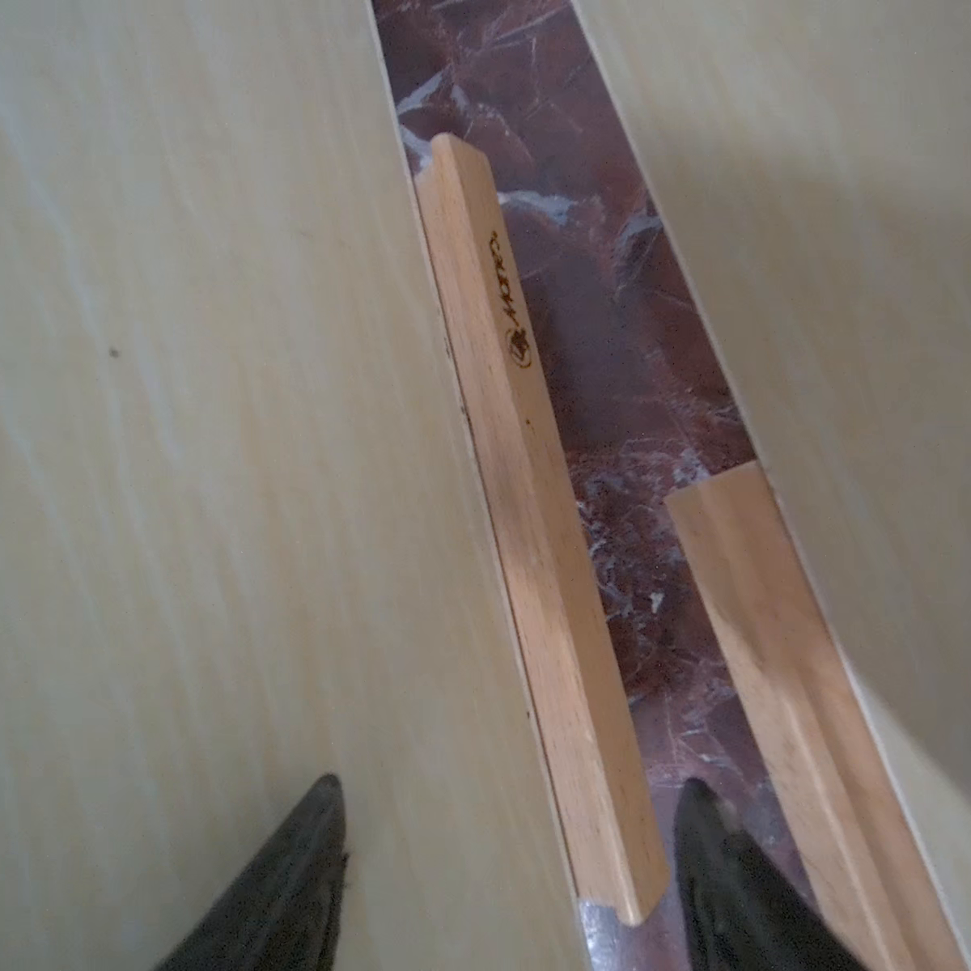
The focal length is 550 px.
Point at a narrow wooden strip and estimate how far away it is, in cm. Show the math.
Location: (557, 612)
Edges: (497, 540), (578, 519)
Apparent size = sqrt((578 - 497)^2 + (540 - 519)^2) = 84 px
Real size: about 2.1 cm
Depth = focal length * real size / apparent size = 550 * 2.1 / 84 = 13.8 cm
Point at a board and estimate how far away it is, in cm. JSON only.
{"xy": [126, 588], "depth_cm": 8.2}
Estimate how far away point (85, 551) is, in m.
0.08
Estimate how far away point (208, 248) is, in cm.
10.1
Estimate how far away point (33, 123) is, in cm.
8.4
